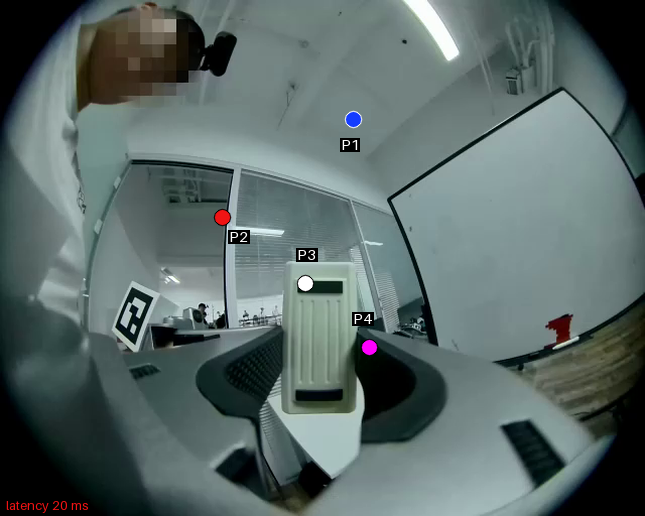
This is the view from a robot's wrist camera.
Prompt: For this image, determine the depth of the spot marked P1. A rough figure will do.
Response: ~1908 millimeters

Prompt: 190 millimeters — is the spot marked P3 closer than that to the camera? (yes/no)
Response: yes

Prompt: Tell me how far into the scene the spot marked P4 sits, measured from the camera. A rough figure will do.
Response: ~75 millimeters

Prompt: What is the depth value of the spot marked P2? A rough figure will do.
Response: ~2822 millimeters

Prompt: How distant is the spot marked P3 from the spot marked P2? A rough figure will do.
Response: ~3550 millimeters

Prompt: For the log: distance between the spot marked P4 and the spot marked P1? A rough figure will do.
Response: ~2911 millimeters

